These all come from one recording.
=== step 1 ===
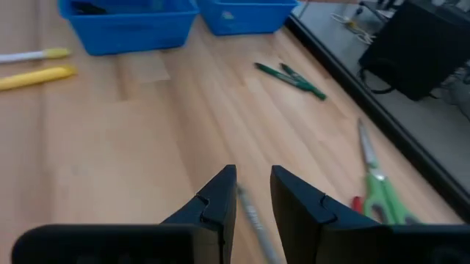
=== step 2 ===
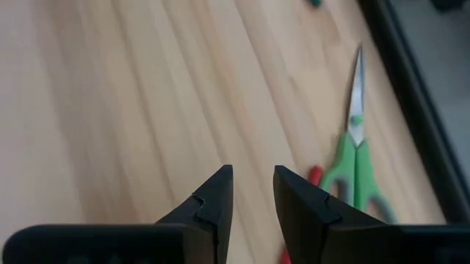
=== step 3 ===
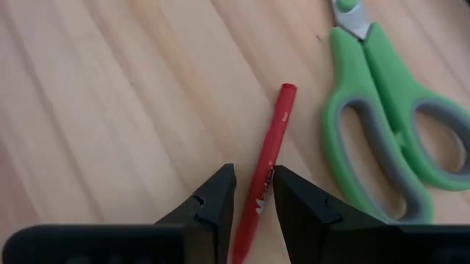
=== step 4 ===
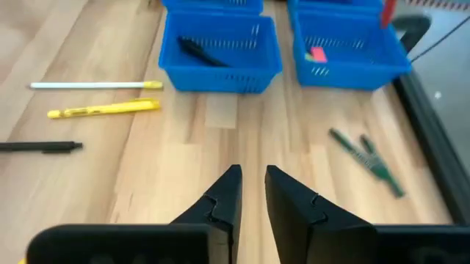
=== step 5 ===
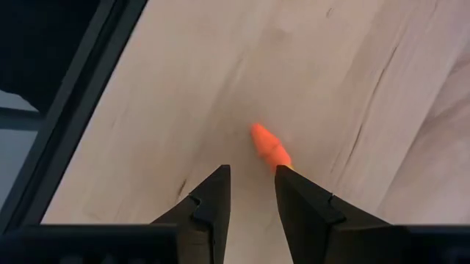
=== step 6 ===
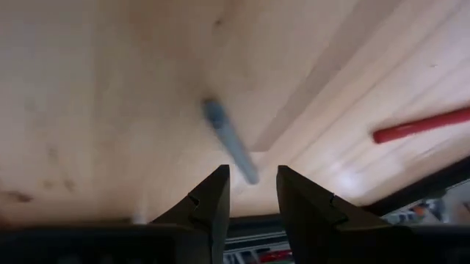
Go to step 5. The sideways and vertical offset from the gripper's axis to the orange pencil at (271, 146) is 0.007 metres right and 0.010 metres up.
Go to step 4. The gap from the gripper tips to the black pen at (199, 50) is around 0.292 metres.
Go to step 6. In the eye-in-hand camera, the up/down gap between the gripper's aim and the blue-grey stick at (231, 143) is 0.007 metres up.
